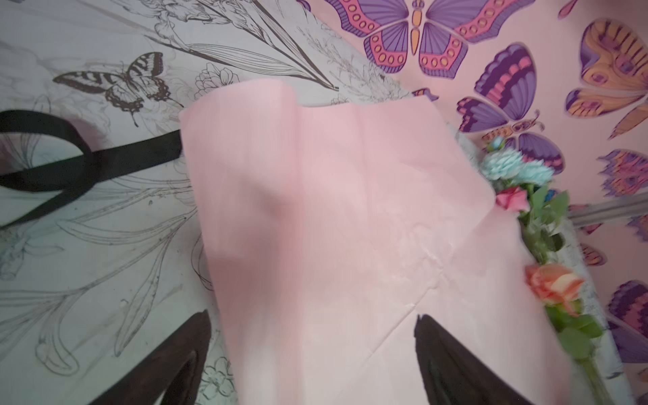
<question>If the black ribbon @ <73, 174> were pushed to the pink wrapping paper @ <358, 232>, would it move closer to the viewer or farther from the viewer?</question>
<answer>farther</answer>
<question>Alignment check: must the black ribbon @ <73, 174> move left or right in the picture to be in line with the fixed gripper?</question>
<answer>right</answer>
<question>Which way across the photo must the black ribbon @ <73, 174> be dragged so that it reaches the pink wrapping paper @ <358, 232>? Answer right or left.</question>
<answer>right</answer>
